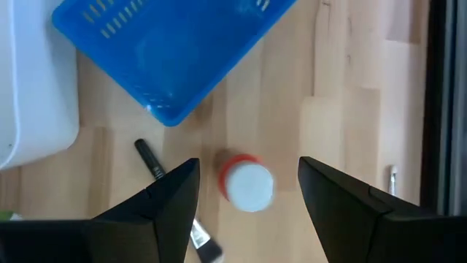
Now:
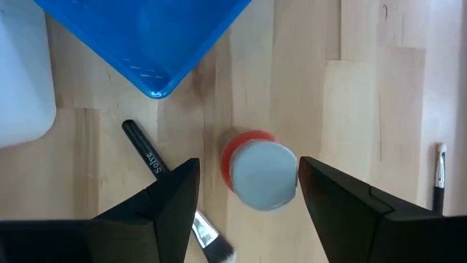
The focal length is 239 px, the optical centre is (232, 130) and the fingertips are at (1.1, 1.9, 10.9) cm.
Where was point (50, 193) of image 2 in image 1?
[68, 197]
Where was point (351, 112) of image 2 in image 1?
[322, 140]
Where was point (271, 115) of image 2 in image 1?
[257, 141]
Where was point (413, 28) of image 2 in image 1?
[371, 74]
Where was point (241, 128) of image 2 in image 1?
[233, 151]
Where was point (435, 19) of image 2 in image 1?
[387, 66]
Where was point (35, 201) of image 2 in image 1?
[56, 203]
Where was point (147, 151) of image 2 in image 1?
[153, 166]
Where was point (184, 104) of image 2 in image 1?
[187, 129]
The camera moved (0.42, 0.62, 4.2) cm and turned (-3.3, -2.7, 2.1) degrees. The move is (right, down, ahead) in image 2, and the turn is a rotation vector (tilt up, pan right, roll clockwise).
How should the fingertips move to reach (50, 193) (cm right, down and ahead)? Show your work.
Match in image 1: (68, 197)
Lens distortion: small
Without the rotation = (68, 197) rotated by (3.3, 2.7, -2.1) degrees = (88, 186)
Disparity in x = 88 − 50 = 38 px
Pixels from centre = 88 − 232 = -144 px
Depth = (focal length × move right − pixels from centre × move ahead) ÷ disparity = (239 × 0.42 − (-144) × 4.2) ÷ 38 = (100.38 − (-604.8)) ÷ 38 = 705.18 ÷ 38 = 18.6 cm
Right of the camera ≈ -14.3 cm
Down from the camera ≈ 5.1 cm
From the fingertips = (right, down, depth) − fingertips = (-14.3, 5.1, 18.6) − (1.1, 1.9, 10.9) = (-15.4, 3.2, 7.7) cm
If I closed now, would that point be between the fingertips? no
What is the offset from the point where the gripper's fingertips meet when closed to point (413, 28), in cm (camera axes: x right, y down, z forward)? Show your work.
Match in image 1: (371, 74)
Lens distortion: small
Without the rotation = (371, 74) rotated by (3.3, 2.7, -2.1) degrees = (386, 52)
Disparity in x = 386 − 413 = -27 px
Pixels from centre = 386 − 232 = 154 px
Depth = (focal length × move right − pixels from centre × move ahead) ÷ disparity = (239 × 0.42 − 154 × 4.2) ÷ (-27) = (100.38 − 646.8) ÷ (-27) = -546.42 ÷ (-27) = 20.2 cm
Right of the camera ≈ 15.6 cm
Down from the camera ≈ -8.7 cm
From the fingertips = (right, down, depth) − fingertips = (15.6, -8.7, 20.2) − (1.1, 1.9, 10.9) = (14.5, -10.6, 9.3) cm
If I closed now, would that point be between the fingertips? no
